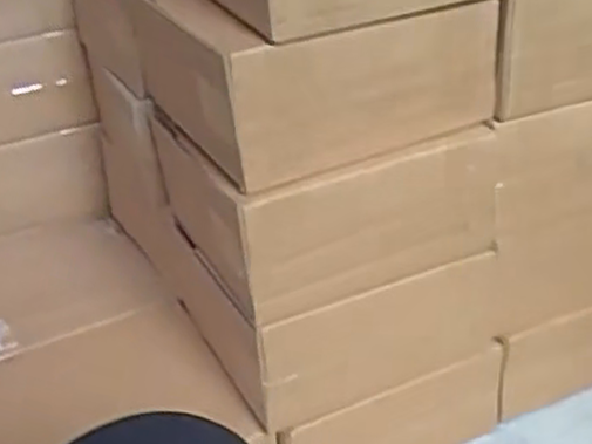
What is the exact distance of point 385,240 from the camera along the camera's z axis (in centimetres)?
82.4

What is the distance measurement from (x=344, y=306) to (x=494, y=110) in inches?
8.85

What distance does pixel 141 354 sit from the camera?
3.253ft

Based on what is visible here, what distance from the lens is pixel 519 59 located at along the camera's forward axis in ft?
2.604

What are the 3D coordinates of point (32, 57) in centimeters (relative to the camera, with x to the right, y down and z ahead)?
(-32.3, -20.1, 110.8)

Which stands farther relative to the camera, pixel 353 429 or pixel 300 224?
pixel 353 429

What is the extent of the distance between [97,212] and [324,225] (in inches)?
20.49

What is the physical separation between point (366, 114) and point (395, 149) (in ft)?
0.146

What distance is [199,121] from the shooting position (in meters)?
0.800

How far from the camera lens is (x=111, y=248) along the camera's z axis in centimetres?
113.7

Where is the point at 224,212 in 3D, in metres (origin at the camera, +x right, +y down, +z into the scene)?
(-0.062, -0.008, 0.783)

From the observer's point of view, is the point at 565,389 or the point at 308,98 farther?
the point at 565,389

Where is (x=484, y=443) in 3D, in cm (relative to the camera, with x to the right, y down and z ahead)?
(20.8, 24.5, 99.0)

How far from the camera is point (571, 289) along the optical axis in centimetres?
95.9

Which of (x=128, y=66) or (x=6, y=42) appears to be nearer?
(x=128, y=66)

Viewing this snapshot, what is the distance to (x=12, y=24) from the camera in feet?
3.561

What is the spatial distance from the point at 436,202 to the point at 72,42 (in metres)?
0.543

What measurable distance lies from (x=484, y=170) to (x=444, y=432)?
319mm

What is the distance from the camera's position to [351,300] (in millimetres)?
824

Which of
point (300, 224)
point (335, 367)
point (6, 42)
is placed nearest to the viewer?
point (300, 224)

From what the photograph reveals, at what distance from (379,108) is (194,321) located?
0.368 metres

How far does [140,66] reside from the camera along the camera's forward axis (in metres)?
0.930

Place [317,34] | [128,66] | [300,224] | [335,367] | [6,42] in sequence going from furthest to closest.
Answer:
[6,42], [128,66], [335,367], [300,224], [317,34]
